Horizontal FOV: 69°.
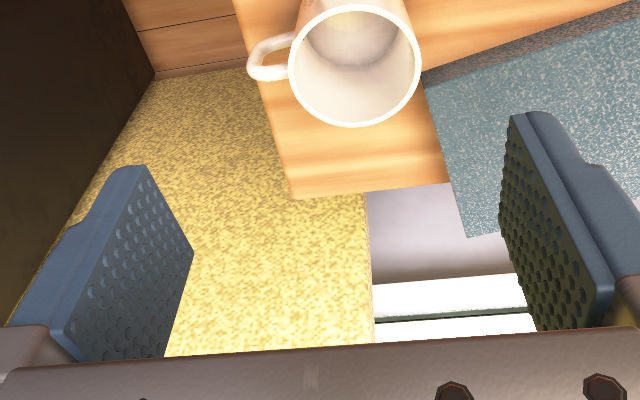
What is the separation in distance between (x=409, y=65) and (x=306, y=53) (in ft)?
0.287

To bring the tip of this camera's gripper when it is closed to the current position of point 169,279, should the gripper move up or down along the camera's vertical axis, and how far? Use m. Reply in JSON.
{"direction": "down", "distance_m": 0.025}

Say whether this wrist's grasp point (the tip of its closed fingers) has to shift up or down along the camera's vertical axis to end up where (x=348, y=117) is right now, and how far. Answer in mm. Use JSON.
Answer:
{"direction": "up", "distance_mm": 60}

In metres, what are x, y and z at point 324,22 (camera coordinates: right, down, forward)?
(0.004, -0.144, 0.375)

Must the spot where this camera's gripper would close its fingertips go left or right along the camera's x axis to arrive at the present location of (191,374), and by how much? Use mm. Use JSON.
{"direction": "left", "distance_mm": 21}

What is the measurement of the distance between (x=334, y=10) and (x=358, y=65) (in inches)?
4.64

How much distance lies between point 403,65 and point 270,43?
10.6cm

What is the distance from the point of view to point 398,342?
0.216 feet

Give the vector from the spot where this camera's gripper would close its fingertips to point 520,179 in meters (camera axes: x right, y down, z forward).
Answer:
(0.045, -0.003, -0.023)

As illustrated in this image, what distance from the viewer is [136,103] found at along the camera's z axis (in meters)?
1.087

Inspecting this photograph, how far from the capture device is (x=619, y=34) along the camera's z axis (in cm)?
35.0

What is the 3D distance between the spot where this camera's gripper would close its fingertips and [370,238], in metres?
0.838

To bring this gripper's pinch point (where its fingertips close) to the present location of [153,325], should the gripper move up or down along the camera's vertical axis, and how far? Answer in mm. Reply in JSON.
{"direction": "down", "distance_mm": 34}

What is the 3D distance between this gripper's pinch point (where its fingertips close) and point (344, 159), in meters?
0.350

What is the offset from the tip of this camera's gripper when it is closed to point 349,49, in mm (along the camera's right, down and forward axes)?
(22, -125, 259)

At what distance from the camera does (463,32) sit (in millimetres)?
383

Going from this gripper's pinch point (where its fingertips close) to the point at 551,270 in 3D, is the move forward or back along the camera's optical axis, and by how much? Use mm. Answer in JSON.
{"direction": "back", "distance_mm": 37}

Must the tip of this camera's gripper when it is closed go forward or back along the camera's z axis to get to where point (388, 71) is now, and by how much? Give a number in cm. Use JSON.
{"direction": "forward", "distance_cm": 23.7}

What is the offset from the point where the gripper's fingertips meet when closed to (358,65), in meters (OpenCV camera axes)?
(0.031, -0.115, 0.269)

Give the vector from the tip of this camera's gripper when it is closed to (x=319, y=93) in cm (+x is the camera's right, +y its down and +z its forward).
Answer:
(-0.3, -8.0, 22.3)
